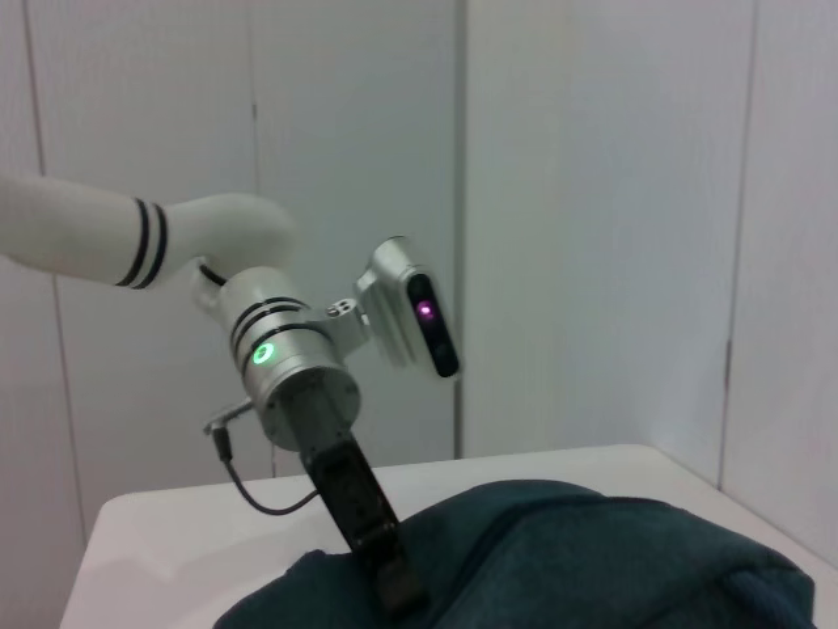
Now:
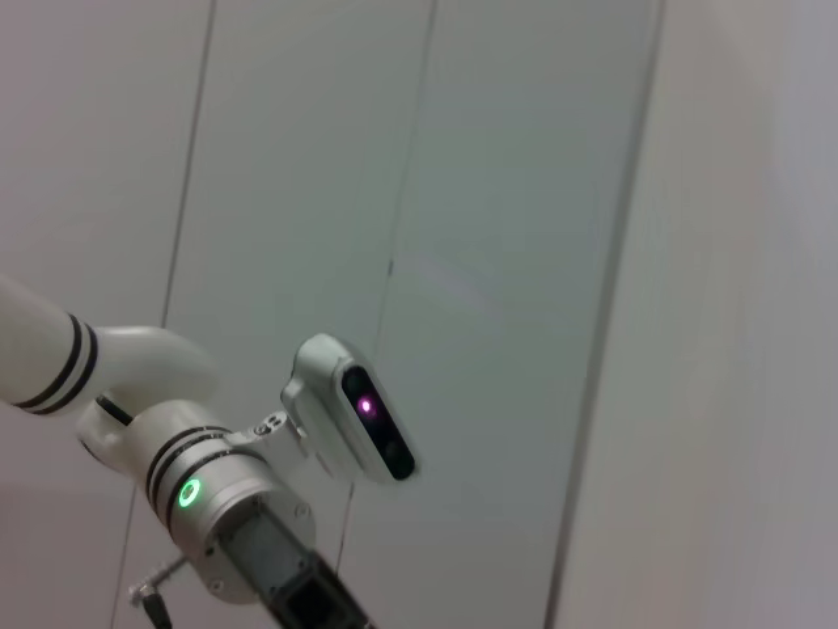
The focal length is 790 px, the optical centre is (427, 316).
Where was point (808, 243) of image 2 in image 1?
[603, 34]
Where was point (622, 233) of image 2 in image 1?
[463, 42]
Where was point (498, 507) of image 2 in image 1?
hidden
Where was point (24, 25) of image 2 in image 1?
out of view
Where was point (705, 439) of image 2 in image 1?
[550, 212]
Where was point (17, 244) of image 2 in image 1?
out of view
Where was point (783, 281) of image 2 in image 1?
[590, 69]
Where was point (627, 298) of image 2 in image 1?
[476, 101]
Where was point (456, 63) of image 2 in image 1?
out of view
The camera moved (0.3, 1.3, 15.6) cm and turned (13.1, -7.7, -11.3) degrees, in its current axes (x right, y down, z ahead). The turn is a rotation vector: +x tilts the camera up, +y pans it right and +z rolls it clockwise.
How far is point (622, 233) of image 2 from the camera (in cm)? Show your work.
In image 1: (463, 42)
Lens distortion: small
With the camera's turn undone = (463, 42) rotated by (-13.1, 7.7, 11.3) degrees = (600, 251)
Shift in x = 600 - 622 = -22 px
Pixels from centre = 600 - 427 = 173 px
Depth = (focal length × move right - pixels from centre × move ahead) / shift = (790 × 0.3 - 173 × 15.6) / (-22) = (237 - 2698.8) / (-22) = -2461.8 / (-22) = 111.9 cm
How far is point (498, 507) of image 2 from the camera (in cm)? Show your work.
In image 1: hidden, so can't triangulate
Depth by eye ≈ 116.6 cm
